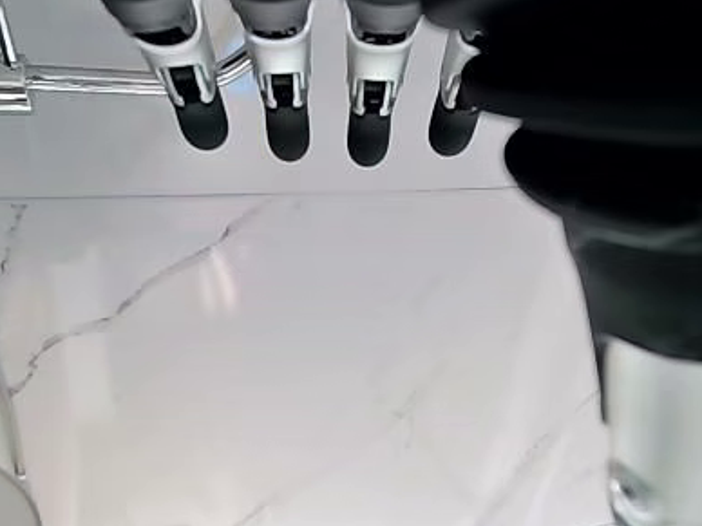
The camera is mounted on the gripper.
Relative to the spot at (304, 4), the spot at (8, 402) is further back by 56.8 cm.
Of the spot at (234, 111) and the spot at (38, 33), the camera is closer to the spot at (38, 33).
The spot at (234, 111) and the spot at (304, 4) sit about 53.1 cm from each other.
